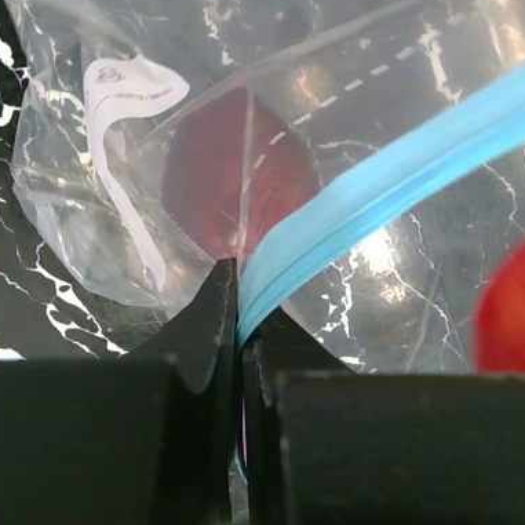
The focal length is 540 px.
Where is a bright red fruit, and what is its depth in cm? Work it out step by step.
Pixel: (233, 134)
Edges: (178, 222), (284, 123)
Size in pixels = sqrt((284 - 178)^2 + (222 - 123)^2) = 145 px
True size: about 7.9 cm
Distance from the camera = focal length * true size / size in pixels = 540 * 7.9 / 145 = 29.4 cm
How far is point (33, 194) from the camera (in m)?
0.309
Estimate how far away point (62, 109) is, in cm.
29.4
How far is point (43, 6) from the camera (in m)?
0.285
